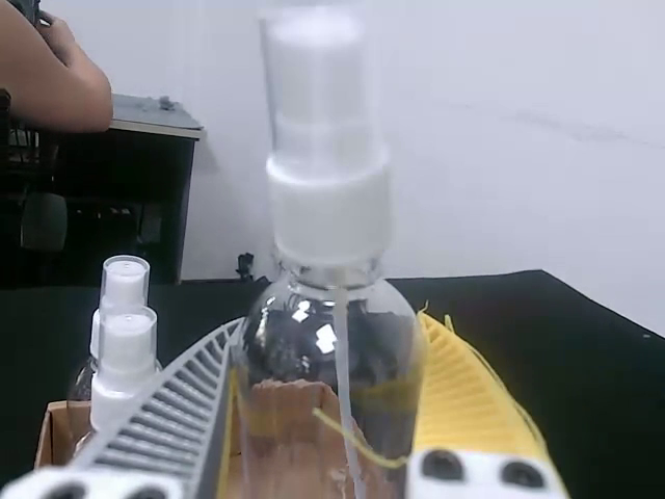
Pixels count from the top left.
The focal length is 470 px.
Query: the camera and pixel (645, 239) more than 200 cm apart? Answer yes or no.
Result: no
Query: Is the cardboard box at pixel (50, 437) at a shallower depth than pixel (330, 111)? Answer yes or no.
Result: no
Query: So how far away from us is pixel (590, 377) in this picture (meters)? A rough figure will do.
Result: 0.48
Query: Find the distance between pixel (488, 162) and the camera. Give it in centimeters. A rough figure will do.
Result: 91
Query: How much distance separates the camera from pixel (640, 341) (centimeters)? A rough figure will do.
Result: 59
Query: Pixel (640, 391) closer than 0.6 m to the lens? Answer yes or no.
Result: yes
